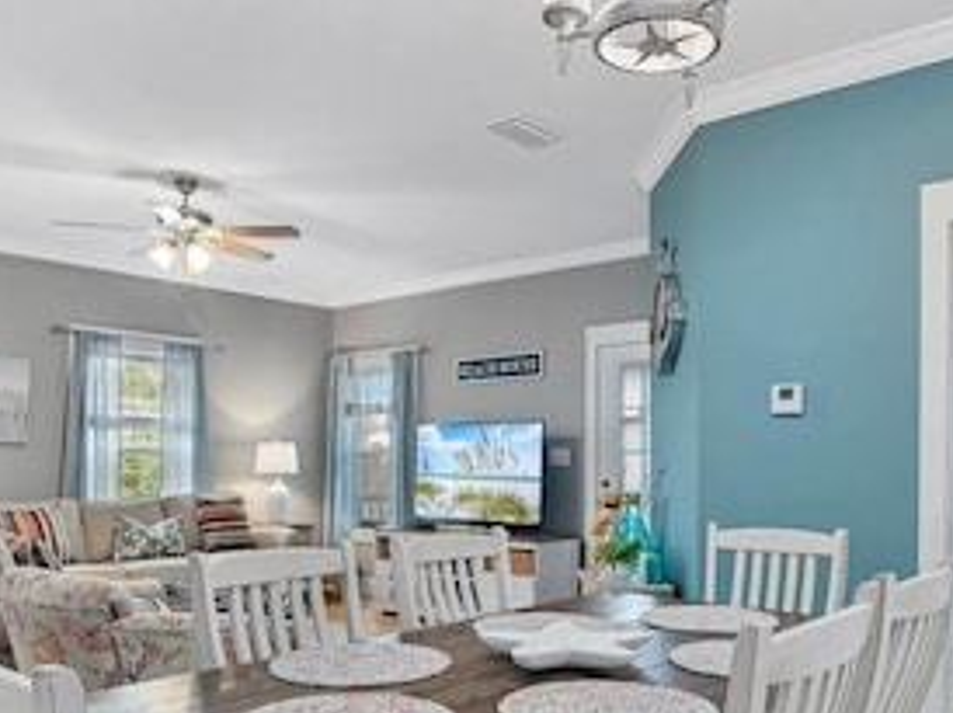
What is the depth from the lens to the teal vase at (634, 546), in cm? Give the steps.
Edge pixels: (624, 499), (650, 583)
Real size across the view ≈ 39.9 cm
Size in the image = √((650 − 624)² + (583 − 499)²) = 88 px
Focal length ≈ 880 px
Distance = focal length × real size ÷ size in the image = 880 × 39.9 ÷ 88 = 399.0 cm
